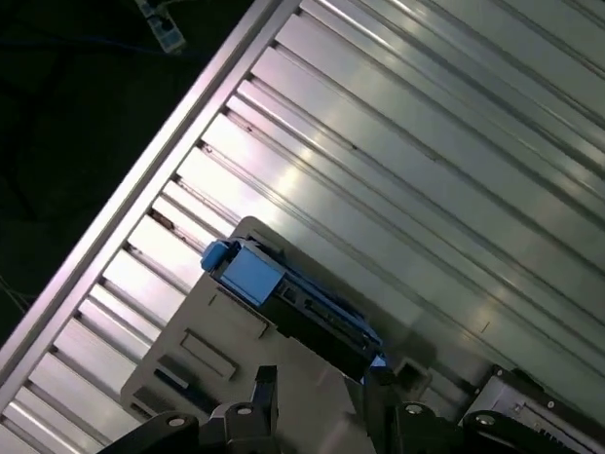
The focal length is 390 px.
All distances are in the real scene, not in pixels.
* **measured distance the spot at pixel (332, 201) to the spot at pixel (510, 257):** 17.6 cm.
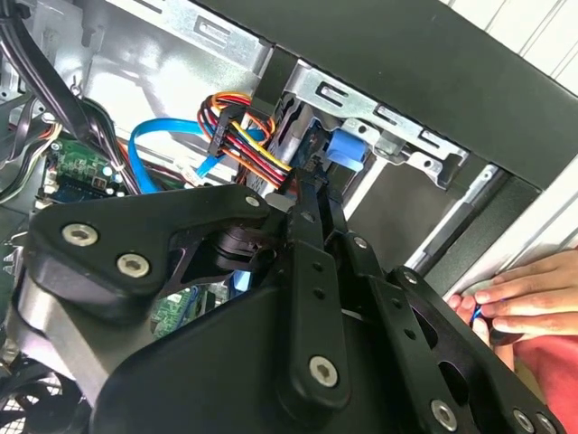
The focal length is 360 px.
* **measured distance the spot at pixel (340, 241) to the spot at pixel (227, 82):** 20.7 cm.
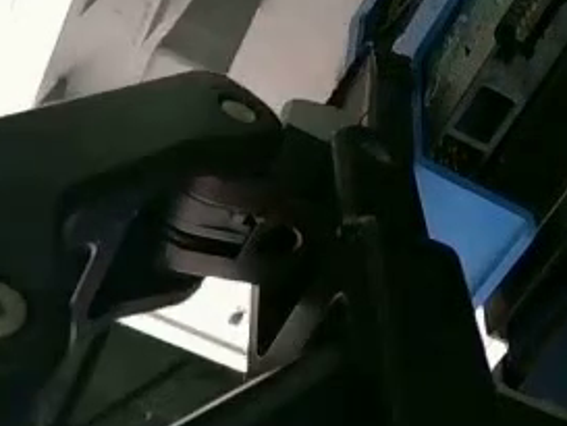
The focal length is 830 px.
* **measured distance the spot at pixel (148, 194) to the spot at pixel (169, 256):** 1.4 cm.
